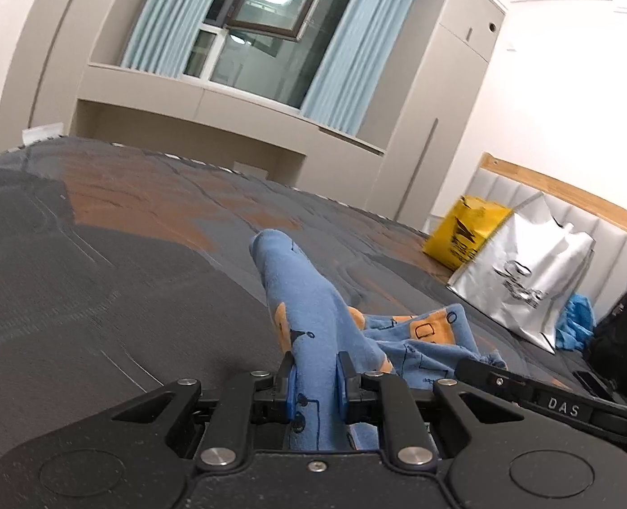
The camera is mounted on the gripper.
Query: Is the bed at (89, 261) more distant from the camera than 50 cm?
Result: No.
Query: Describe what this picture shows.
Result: A black gripper holds a piece of blue patterned fabric over a dark bedspread, with bags near a padded headboard and a curtained window in the background.
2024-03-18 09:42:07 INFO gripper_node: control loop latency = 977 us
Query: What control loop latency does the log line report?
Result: The log line reports a control loop latency of 977 us.
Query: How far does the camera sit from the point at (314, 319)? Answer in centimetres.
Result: 14.9
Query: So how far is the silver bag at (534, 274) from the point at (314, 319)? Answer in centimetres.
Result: 73.1
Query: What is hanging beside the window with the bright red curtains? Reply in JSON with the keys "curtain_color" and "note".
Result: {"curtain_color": "light blue", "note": "The curtains hanging beside the window are light blue, not bright red."}
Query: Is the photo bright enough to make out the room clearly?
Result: Yes, the room is well lit and easy to make out.
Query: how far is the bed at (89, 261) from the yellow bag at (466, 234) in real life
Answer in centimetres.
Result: 93.6
